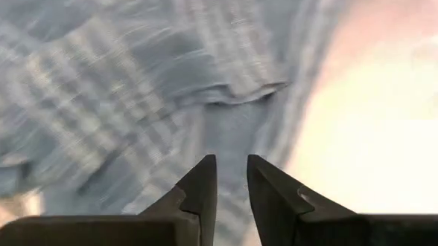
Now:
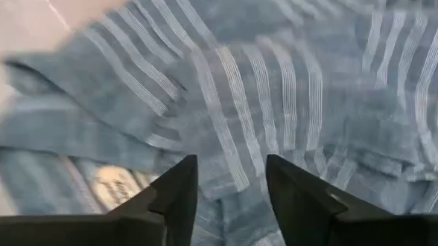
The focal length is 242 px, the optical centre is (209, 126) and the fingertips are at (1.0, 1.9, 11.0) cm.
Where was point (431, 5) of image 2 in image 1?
out of view
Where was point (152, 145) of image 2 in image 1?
[3, 166]
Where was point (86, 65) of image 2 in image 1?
out of view
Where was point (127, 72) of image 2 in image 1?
out of view
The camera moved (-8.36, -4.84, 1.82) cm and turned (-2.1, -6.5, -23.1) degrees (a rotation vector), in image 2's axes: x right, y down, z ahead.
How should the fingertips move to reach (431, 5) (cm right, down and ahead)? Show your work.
In image 1: out of view, so can't triangulate
Estimated depth ≈ 20.5 cm
Right of the camera ≈ 19.0 cm
Down from the camera ≈ -10.3 cm
From the fingertips = (right, down, depth) − fingertips = (19.0, -10.3, 20.5) − (1.0, 1.9, 11.0) = (18.0, -12.2, 9.5) cm
Would closing now pinch that exact spot? no
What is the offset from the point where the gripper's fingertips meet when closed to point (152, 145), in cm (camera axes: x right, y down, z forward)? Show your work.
In image 1: (3, 166)
Lens distortion: small
Corrected for the turn = (3, 166) rotated by (2.1, 6.5, 23.1) degrees = (48, 82)
Disparity in x = 48 − 152 = -104 px
Pixels from centre = 48 − 209 = -161 px
Depth = (focal length × move right − pixels from centre × move ahead) / disparity = (242 × (-8.36) − (-161) × 1.82) / (-104) = (-2023.12 − (-293.02)) / (-104) = -1730.1 / (-104) = 16.6 cm
Right of the camera = (x − centre x) × depth / focal length = (152 − 209) × 16.6 / 242 = -3.9 cm
Down from the camera = (y − centre y) × depth / focal length = (145 − 126) × 16.6 / 242 = 1.3 cm
From the fingertips = (right, down, depth) − fingertips = (-3.9, 1.3, 16.6) − (1.0, 1.9, 11.0) = (-4.9, -0.6, 5.6) cm
Would closing now pinch that exact spot? no
